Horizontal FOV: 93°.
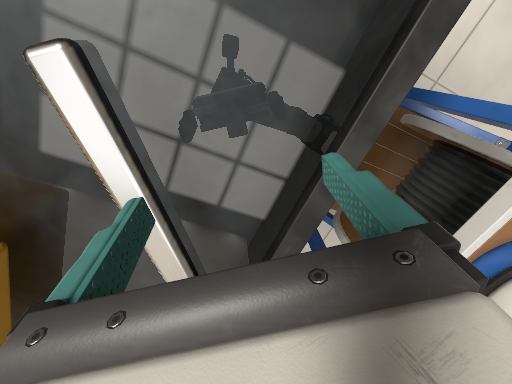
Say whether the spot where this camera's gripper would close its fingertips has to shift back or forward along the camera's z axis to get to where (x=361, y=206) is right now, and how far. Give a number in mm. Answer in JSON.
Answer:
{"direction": "back", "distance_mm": 51}

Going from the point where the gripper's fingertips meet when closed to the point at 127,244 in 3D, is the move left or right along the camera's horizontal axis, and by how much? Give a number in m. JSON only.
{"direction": "left", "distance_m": 0.052}

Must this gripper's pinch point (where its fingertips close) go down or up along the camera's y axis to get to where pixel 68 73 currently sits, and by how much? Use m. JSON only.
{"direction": "up", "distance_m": 0.079}

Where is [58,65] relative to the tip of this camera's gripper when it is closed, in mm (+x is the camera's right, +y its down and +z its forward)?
(-119, -83, 10)

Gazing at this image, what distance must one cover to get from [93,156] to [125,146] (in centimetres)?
2.5

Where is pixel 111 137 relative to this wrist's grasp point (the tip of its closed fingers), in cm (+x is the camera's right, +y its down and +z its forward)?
(-9.9, -4.1, 3.7)

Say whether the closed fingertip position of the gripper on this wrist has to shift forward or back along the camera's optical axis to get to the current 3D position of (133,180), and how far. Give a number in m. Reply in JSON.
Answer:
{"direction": "forward", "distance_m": 0.056}

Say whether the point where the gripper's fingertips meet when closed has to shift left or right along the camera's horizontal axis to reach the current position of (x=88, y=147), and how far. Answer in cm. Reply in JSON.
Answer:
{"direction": "left", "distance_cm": 11.8}

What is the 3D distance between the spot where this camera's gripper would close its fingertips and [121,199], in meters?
0.124

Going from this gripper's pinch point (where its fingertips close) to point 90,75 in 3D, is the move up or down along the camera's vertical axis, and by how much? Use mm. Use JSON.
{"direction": "up", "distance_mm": 82}

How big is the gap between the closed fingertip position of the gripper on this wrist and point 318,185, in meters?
0.116

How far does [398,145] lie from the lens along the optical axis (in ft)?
3.313

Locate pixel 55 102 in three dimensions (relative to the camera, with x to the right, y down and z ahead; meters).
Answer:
(-0.143, -0.064, 0.173)

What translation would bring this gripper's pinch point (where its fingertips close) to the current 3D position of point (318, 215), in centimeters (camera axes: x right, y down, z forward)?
(8.0, 2.7, 10.7)

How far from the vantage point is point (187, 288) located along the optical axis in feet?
0.207

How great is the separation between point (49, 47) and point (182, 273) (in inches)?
8.68

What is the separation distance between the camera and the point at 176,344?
51mm

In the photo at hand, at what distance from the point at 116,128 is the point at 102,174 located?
0.041 metres

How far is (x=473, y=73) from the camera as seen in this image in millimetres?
1040

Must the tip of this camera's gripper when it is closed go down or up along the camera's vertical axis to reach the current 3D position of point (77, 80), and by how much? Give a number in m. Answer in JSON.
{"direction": "up", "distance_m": 0.075}
